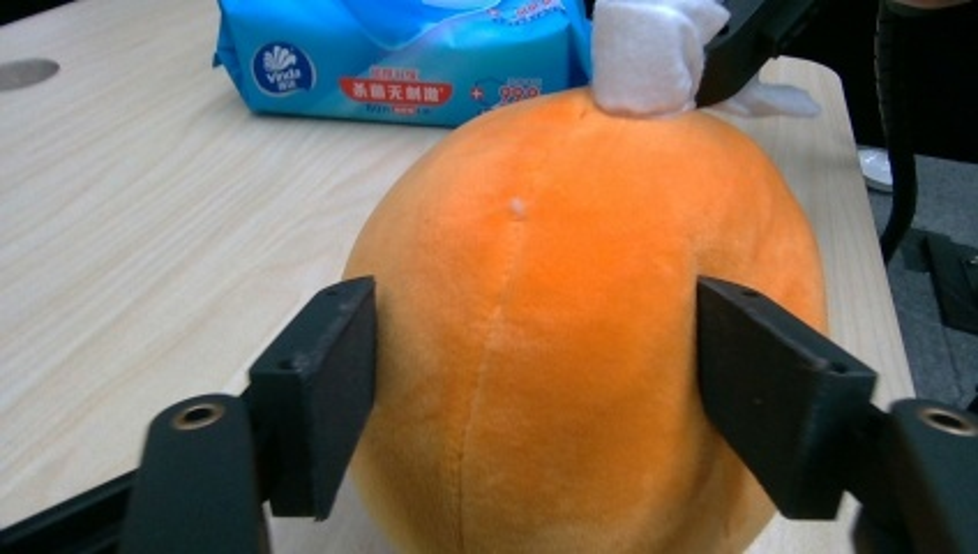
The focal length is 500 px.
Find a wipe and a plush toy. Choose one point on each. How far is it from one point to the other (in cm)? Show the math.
Wipe: pixel (644, 54), depth ≈ 11.1 cm
Plush toy: pixel (554, 322), depth ≈ 7.8 cm
Difference in the image plane ≈ 6.2 cm
Depth difference = 11.1 - 7.8 = 3.3 cm
Straight-line distance = sqrt(difference in the image plane^2 + depth difference^2) = sqrt(6.2^2 + 3.3^2) = 7.0 cm
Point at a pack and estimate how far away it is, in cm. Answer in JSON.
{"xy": [404, 58], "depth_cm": 25.7}
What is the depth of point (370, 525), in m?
0.144
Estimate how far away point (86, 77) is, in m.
0.326
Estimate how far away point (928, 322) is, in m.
1.049
